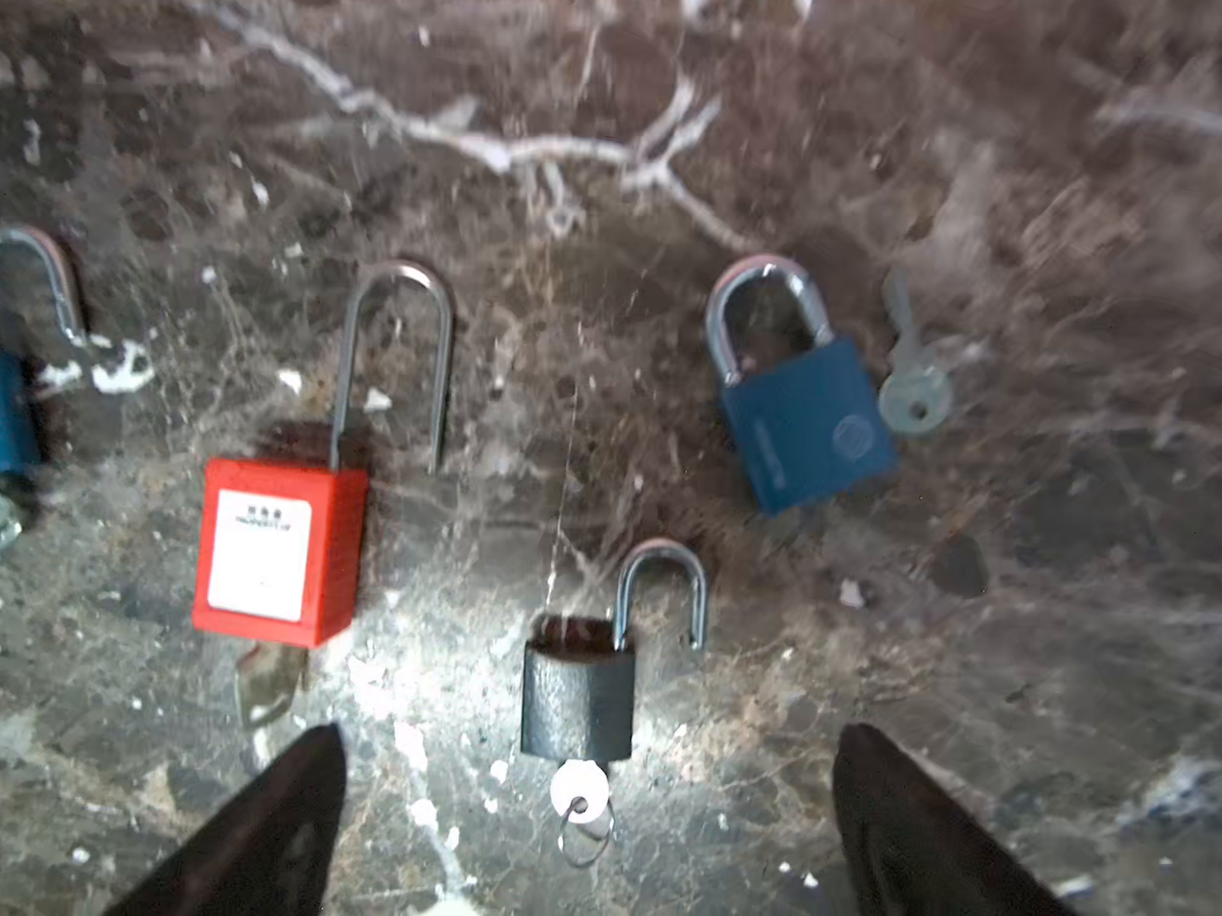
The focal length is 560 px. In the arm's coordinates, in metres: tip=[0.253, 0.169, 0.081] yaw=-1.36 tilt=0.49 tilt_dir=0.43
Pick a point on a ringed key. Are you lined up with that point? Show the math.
Ringed key: at (580, 786)
Spot straight below the gripper: (605, 627)
Gap right in the picture ≈ -0.008 m
Gap up in the picture ≈ -0.045 m
Picture right, in the arm's axes = (cos(yaw), sin(yaw)) = (cos(-1.36), sin(-1.36)) = (0.209, -0.978)
Picture up, in the arm's axes = (-sin(yaw), cos(yaw)) = (0.978, 0.209)
Move = gap right * picture right + gap up * picture up = -0.008 * (0.209, -0.978) + (-0.045) * (0.978, 0.209) = (-0.046, -0.002) m
New position = tip + move = (0.253, 0.169) + (-0.046, -0.002) = (0.207, 0.167) m
Length of the move = sqrt((-0.046)^2 + (-0.002)^2) = 0.046 m
Lined up (within 0.02 m)? 0.046 >= 0.02, so no
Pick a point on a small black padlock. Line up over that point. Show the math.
Small black padlock: at (576, 690)
Spot straight below the gripper: (605, 627)
Gap right in the picture ≈ -0.008 m
Gap up in the picture ≈ -0.014 m
Picture right, in the arm's axes = (cos(yaw), sin(yaw)) = (cos(-1.36), sin(-1.36)) = (0.209, -0.978)
Picture up, in the arm's axes = (-sin(yaw), cos(yaw)) = (0.978, 0.209)
Move = gap right * picture right + gap up * picture up = -0.008 * (0.209, -0.978) + (-0.014) * (0.978, 0.209) = (-0.015, 0.005) m
New position = tip + move = (0.253, 0.169) + (-0.015, 0.005) = (0.238, 0.174) m
Length of the move = sqrt((-0.015)^2 + 0.005^2) = 0.016 m
Lined up before moving (within 0.02 m)? 0.016 < 0.02, so yes
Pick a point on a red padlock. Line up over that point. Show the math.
Red padlock: at (278, 547)
Spot straight below the gripper: (605, 627)
Gap right in the picture ≈ -0.088 m
Gap up in the picture ≈ 0.024 m
Picture right, in the arm's axes = (cos(yaw), sin(yaw)) = (cos(-1.36), sin(-1.36)) = (0.209, -0.978)
Picture up, in the arm's axes = (-sin(yaw), cos(yaw)) = (0.978, 0.209)
Move = gap right * picture right + gap up * picture up = -0.088 * (0.209, -0.978) + 0.024 * (0.978, 0.209) = (0.005, 0.091) m
New position = tip + move = (0.253, 0.169) + (0.005, 0.091) = (0.258, 0.260) m
Length of the move = sqrt(0.005^2 + 0.091^2) = 0.091 m
Lined up before moving (within 0.02 m)? 0.091 >= 0.02, so no
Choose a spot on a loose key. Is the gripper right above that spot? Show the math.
Loose key: at (913, 392)
Spot straight below the gripper: (605, 627)
Gap right in the picture ≈ 0.085 m
Gap up in the picture ≈ 0.064 m
Picture right, in the arm's axes = (cos(yaw), sin(yaw)) = (cos(-1.36), sin(-1.36)) = (0.209, -0.978)
Picture up, in the arm's axes = (-sin(yaw), cos(yaw)) = (0.978, 0.209)
Move = gap right * picture right + gap up * picture up = 0.085 * (0.209, -0.978) + 0.064 * (0.978, 0.209) = (0.080, -0.070) m
New position = tip + move = (0.253, 0.169) + (0.080, -0.070) = (0.333, 0.099) m
Length of the move = sqrt(0.080^2 + (-0.070)^2) = 0.106 m
Lined up (within 0.02 m)? 0.106 >= 0.02, so no
